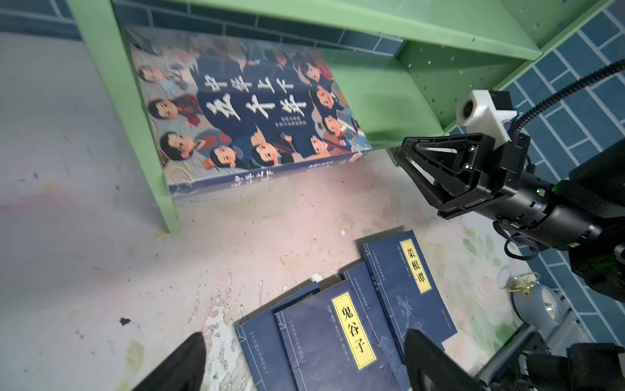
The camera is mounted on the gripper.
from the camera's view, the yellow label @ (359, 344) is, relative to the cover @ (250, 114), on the right.
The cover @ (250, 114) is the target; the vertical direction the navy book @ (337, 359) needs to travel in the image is up.
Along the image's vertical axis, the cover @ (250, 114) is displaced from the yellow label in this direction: up.
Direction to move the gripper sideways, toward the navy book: right.
